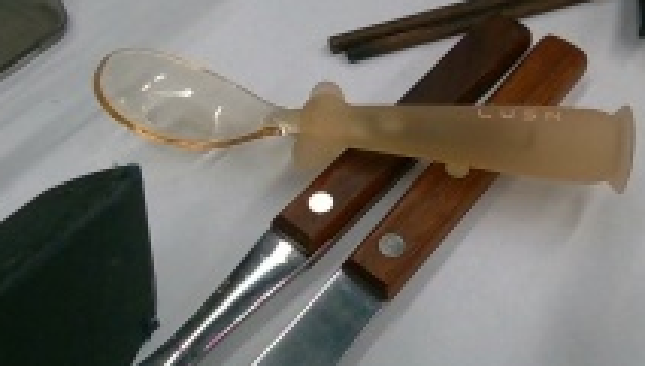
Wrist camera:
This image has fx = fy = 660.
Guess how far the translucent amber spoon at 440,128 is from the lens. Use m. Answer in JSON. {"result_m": 0.152}
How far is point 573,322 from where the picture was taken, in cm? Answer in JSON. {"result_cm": 14.4}
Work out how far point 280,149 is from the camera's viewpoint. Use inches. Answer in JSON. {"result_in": 7.0}
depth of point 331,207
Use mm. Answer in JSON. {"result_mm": 154}
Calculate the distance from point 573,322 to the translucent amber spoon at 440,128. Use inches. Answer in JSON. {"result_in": 2.1}
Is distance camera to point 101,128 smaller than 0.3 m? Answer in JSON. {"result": true}
